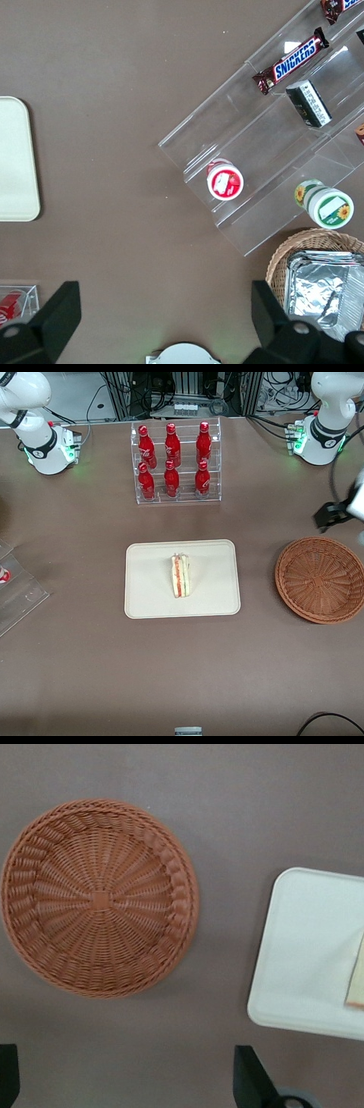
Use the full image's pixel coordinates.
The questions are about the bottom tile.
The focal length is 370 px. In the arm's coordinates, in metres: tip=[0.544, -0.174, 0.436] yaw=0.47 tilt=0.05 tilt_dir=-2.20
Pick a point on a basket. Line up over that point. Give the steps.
Basket: at (100, 898)
Going straight down, the gripper lands at: (158, 915)
Gap right in the image ≈ -0.089 m
Gap up in the image ≈ 0.030 m
Image right, in the arm's axes = (cos(yaw), sin(yaw)) = (cos(0.47), sin(0.47)) = (0.892, 0.453)
Image up, in the arm's axes = (-sin(yaw), cos(yaw)) = (-0.453, 0.892)
Move = gap right × image right + gap up × image up = -0.089 × (0.892, 0.453) + 0.030 × (-0.453, 0.892) = (-0.093, -0.014) m
Goal = tip + move = (0.544, -0.174) + (-0.093, -0.014) = (0.451, -0.188) m
Distance to move = √((-0.093)² + (-0.014)²) = 0.094 m
Lined up to begin with (within 0.02 m)? 0.094 ≥ 0.02, so no
